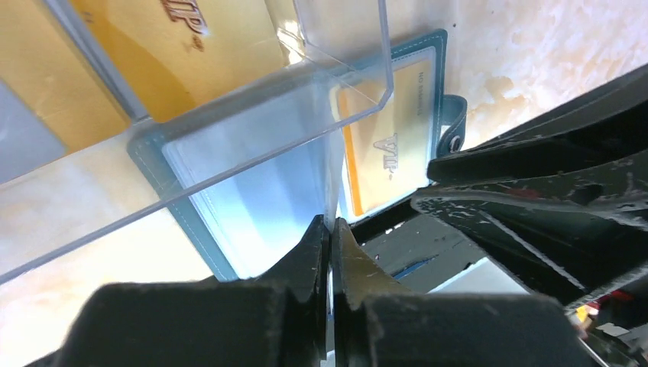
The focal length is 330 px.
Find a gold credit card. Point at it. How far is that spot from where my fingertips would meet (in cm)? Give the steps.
Where the fingertips would meet: at (329, 226), depth ≈ 14.9 cm
Gold credit card: at (189, 49), depth ≈ 11.3 cm
Ahead = object depth − fingertip depth = 11.3 − 14.9 = -3.6 cm
Right of the fingertips ≈ -4.8 cm
Down from the fingertips ≈ -6.6 cm
Total distance = √(ahead² + right² + down²) = √((-3.6)² + (-4.8)² + (-6.6)²) = 8.9 cm
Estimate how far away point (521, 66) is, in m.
0.218
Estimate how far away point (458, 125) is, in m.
0.191
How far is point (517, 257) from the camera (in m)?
0.151
